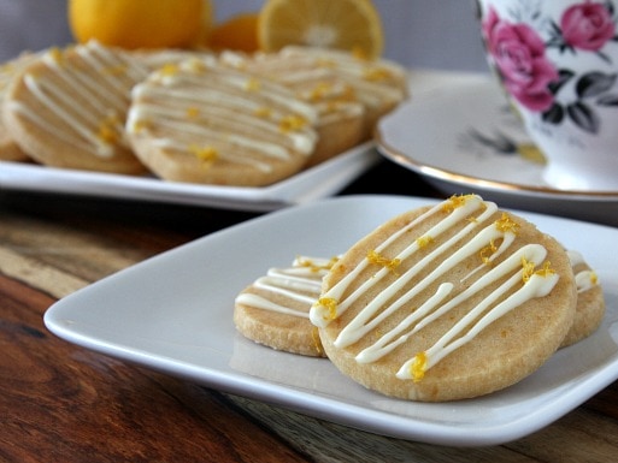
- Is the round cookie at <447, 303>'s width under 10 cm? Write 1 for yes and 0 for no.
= 1
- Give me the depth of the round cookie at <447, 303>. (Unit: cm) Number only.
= 36.2
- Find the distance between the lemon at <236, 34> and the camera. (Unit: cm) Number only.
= 70.2
